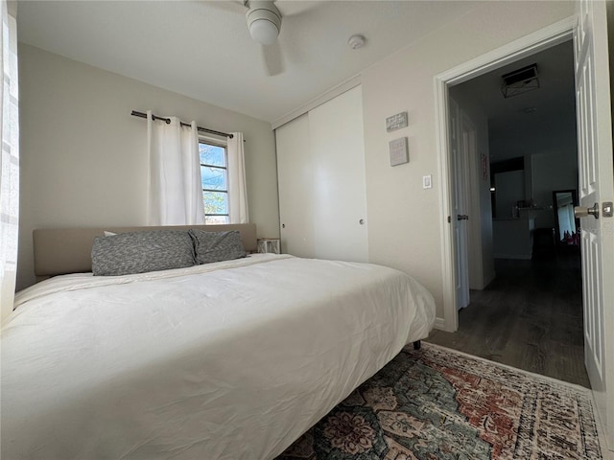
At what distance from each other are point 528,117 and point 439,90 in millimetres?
3351

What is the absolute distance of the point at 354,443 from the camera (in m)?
1.06

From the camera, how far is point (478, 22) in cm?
187

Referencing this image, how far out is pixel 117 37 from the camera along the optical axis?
2025mm

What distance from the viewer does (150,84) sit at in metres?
2.67

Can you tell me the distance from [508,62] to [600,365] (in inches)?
78.5

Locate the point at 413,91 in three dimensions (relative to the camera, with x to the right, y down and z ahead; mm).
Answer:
(969, -1256, 2227)

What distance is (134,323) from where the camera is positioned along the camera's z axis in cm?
85

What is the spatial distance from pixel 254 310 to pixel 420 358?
4.45 feet

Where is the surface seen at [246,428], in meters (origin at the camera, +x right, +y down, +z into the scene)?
(-0.18, 0.59, 0.73)

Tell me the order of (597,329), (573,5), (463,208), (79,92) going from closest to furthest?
(597,329) → (573,5) → (79,92) → (463,208)

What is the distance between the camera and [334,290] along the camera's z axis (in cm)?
118

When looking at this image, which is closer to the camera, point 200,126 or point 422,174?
point 422,174

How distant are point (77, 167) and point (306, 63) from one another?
236 cm

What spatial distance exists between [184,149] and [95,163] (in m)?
0.84

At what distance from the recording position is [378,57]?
7.83 feet

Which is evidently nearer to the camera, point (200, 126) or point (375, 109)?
point (375, 109)

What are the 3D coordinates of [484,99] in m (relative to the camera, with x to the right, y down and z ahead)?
(2.41, -1.78, 3.33)

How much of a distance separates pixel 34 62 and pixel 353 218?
3223 mm

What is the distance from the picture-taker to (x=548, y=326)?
2041mm

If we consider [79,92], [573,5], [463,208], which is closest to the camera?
[573,5]

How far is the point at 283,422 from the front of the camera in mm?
817

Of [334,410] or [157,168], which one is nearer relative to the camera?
[334,410]
